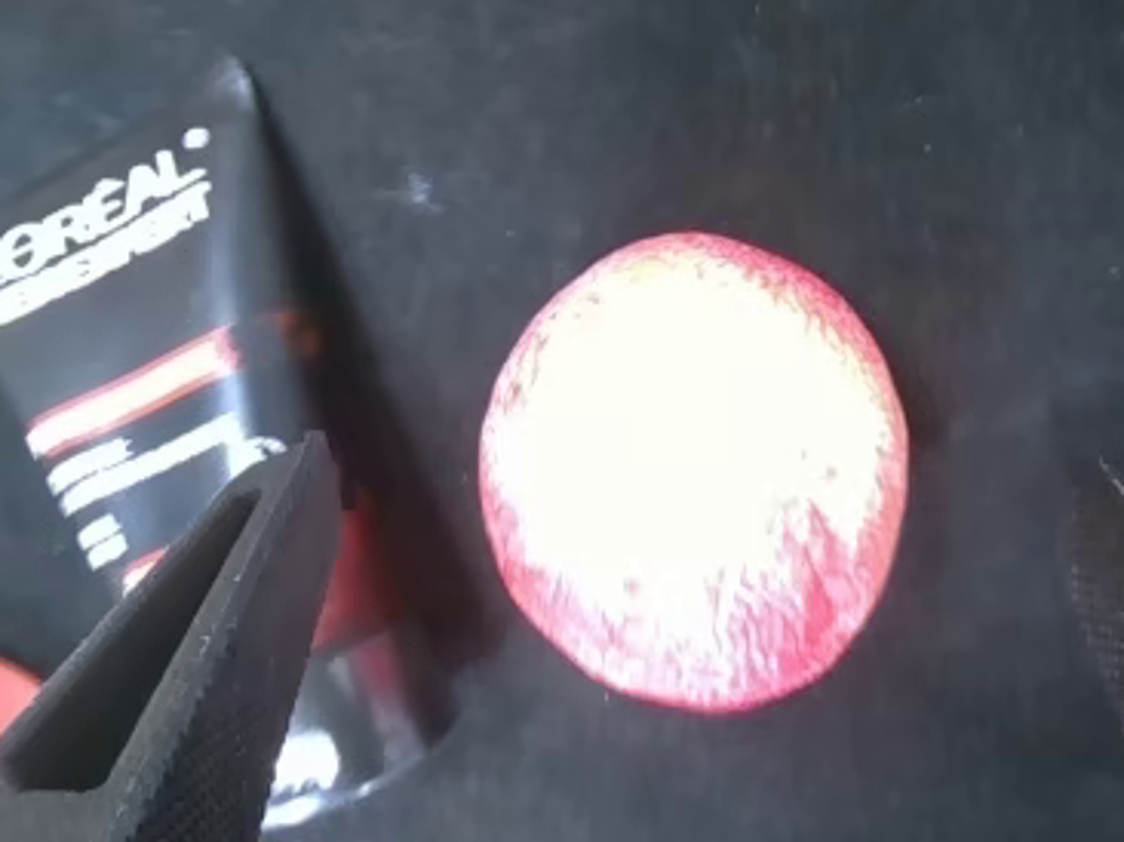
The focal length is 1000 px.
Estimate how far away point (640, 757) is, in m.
0.226
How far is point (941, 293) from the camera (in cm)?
17.4
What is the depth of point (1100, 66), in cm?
15.5
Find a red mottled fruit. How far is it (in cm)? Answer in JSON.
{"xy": [695, 440], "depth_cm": 12.9}
